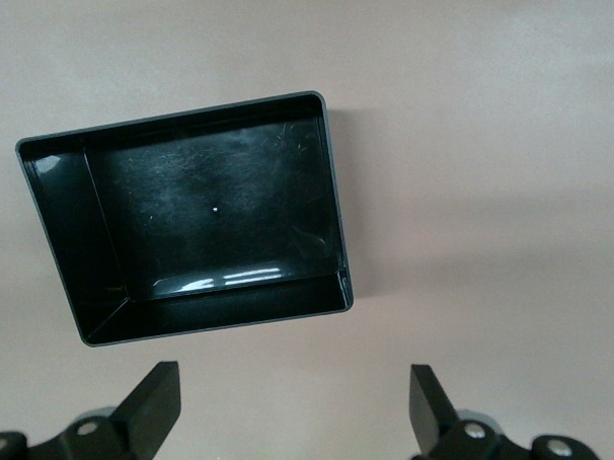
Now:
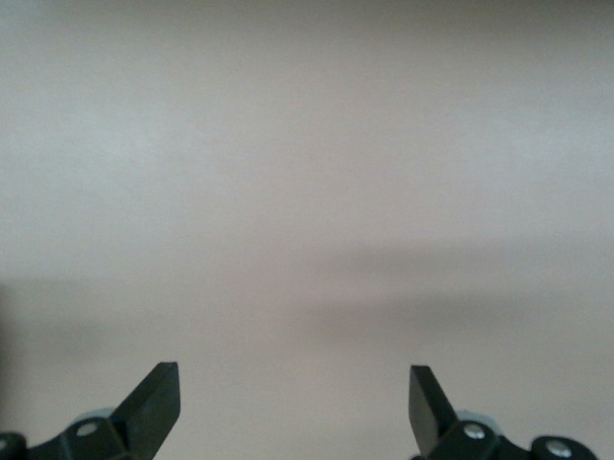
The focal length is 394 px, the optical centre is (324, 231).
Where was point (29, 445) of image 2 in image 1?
on the gripper
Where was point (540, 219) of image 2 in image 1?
[401, 115]
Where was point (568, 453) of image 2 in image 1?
on the gripper
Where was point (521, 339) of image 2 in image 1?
[386, 237]
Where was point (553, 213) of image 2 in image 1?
[415, 108]
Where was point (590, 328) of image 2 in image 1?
[457, 226]
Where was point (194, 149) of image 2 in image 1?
[47, 55]
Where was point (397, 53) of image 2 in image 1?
out of view
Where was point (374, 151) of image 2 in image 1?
[223, 49]
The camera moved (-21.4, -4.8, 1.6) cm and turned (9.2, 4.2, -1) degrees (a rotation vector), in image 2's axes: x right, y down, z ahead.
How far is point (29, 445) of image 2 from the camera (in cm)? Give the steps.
Same point in image 1: it moves with the camera, so can't triangulate
Estimated depth ≈ 47.4 cm
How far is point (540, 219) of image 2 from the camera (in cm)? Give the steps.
Same point in image 1: (401, 115)
Lens distortion: small
Without the rotation = (401, 115) rotated by (-9.2, -4.2, 1) degrees = (371, 183)
Shift in x = 371 − 540 = -169 px
Pixels from centre = 371 − 324 = 47 px
Depth = (focal length × move right − pixels from centre × move ahead) / shift = (394 × (-21.4) − 47 × 1.6) / (-169) = (-8431.6 − 75.2) / (-169) = -8506.8 / (-169) = 50.3 cm
